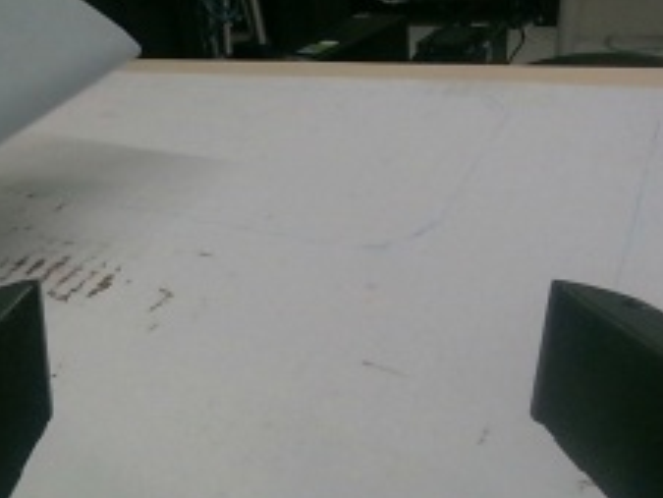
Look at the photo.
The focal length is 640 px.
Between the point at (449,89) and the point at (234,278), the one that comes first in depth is the point at (234,278).
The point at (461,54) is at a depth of 1.563 metres.
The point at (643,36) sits 1.673 metres from the camera.
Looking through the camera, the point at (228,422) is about 0.199 metres away.
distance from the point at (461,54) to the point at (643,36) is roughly 0.455 metres
